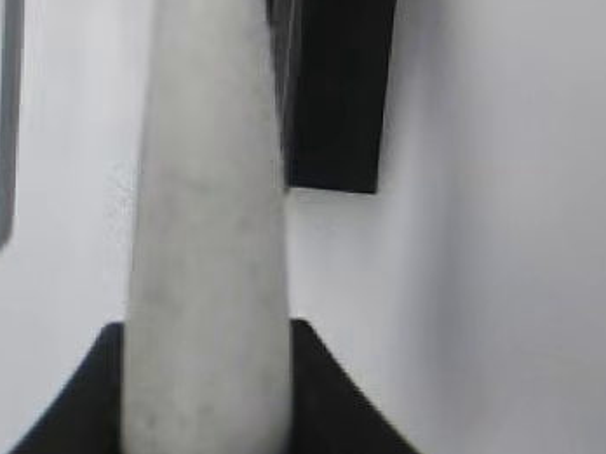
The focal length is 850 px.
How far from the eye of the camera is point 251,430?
0.273 ft

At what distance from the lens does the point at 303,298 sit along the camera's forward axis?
320 millimetres

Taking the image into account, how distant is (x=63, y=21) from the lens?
31.0 centimetres

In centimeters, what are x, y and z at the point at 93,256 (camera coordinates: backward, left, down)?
(-32.0, 8.0, 1.1)

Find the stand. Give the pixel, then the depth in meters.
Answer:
(343,18), 0.301 meters

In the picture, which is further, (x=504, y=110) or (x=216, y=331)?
(x=504, y=110)

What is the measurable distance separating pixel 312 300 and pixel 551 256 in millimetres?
86

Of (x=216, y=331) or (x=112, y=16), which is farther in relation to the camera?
(x=112, y=16)

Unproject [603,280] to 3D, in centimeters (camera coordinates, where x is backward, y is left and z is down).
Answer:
(-31.6, -10.5, 1.9)

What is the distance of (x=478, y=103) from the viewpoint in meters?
0.310

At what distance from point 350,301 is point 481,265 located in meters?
0.048

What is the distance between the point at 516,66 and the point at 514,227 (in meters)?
0.057

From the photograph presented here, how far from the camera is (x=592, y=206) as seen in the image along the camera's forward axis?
31.4cm

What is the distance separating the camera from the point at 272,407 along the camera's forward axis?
0.085 m

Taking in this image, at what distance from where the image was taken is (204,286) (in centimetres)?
8.4

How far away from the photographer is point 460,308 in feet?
1.046

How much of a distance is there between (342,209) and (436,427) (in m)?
0.087
